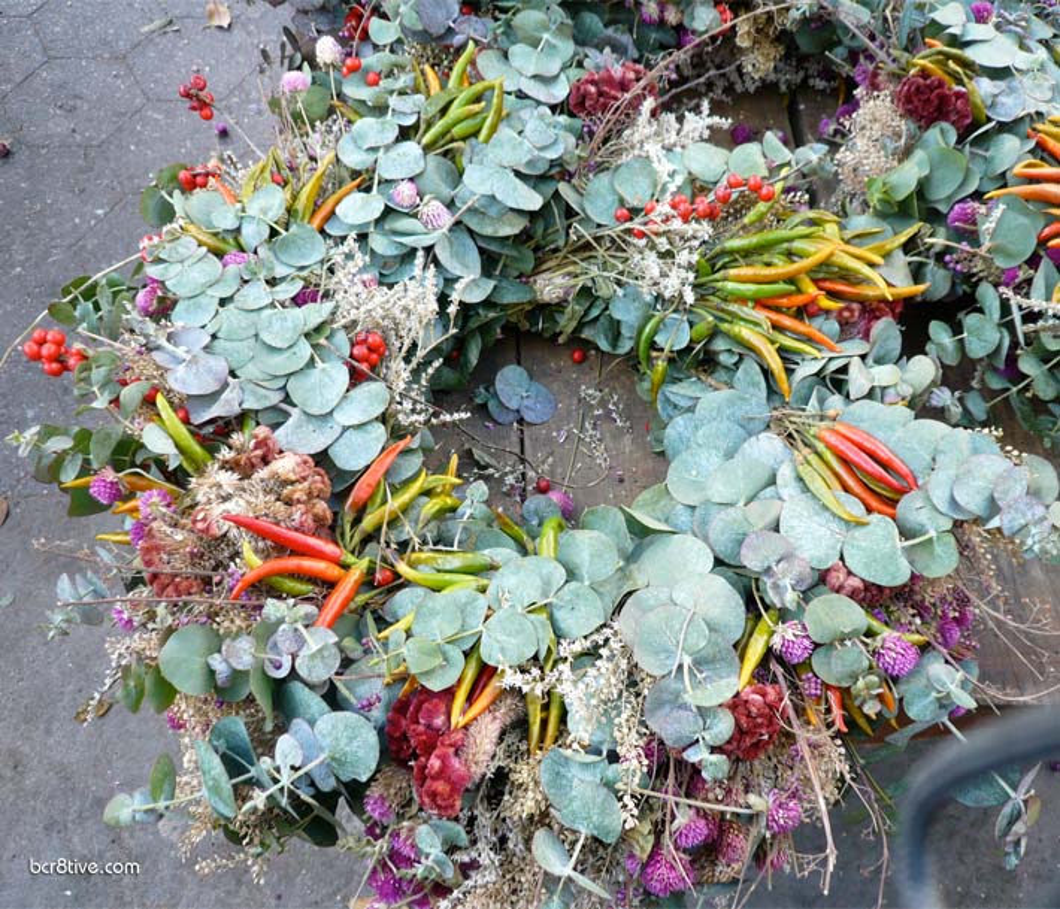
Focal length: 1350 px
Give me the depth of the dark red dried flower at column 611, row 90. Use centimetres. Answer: Approximately 96.6 cm.
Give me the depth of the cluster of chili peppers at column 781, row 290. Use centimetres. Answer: Approximately 92.6 cm.
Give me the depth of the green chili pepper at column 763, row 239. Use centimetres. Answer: Approximately 93.1 cm.
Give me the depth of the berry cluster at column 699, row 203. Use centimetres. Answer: Approximately 92.1 cm.
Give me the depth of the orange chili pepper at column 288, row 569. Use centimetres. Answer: Approximately 80.4 cm.
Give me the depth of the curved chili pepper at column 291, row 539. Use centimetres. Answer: Approximately 80.5 cm.
